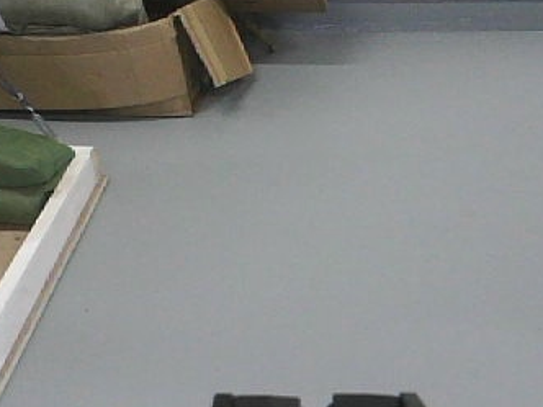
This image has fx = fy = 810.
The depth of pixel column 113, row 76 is 2.0 m.
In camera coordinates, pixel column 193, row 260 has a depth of 1.6 m.
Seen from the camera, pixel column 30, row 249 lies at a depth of 1.5 m.
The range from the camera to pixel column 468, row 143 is 2.0 m.
